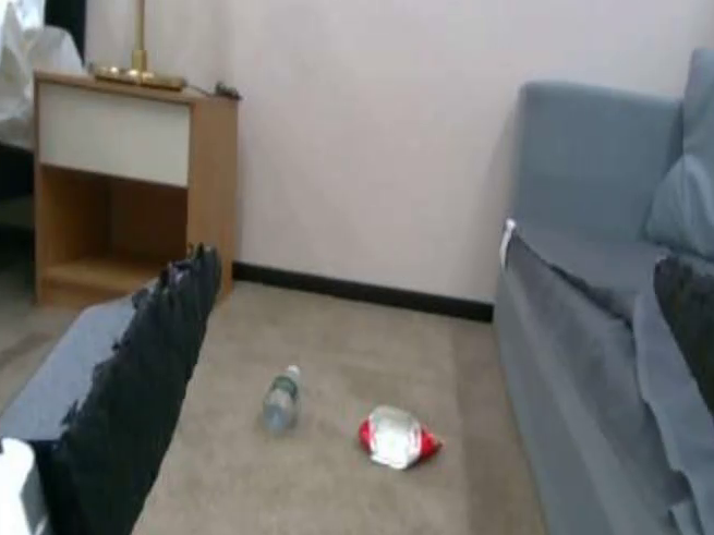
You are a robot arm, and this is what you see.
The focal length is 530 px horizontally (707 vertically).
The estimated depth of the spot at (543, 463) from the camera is 0.82 m.
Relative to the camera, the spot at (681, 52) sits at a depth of 1.49 m.
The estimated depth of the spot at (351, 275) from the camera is 1.71 m.
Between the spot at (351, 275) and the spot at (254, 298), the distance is 0.31 m.
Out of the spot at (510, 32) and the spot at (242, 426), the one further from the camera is the spot at (510, 32).
